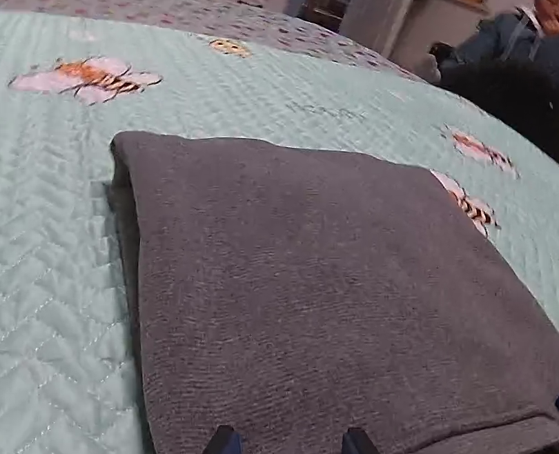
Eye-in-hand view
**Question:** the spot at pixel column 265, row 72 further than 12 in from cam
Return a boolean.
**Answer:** True

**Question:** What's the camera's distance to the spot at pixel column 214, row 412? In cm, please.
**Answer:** Around 13.9 cm

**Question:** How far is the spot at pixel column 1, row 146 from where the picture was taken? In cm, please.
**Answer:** Around 31.4 cm

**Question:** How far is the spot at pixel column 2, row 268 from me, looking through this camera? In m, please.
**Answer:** Around 0.210 m

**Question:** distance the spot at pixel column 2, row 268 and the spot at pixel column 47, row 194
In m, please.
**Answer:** Around 0.075 m

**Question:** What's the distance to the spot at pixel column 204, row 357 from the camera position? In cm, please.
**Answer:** Around 16.5 cm

